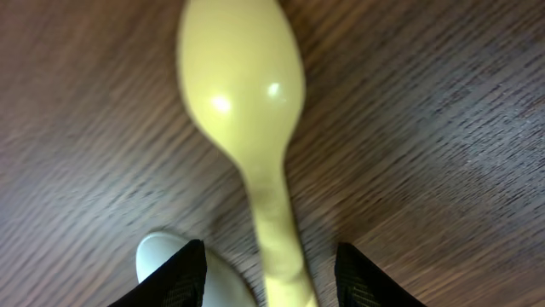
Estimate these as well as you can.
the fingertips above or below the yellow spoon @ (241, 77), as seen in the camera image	below
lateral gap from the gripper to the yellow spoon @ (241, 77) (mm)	left by 8
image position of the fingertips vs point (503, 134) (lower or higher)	lower
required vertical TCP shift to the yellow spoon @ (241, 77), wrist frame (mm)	up by 58
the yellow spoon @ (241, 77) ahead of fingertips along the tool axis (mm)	7
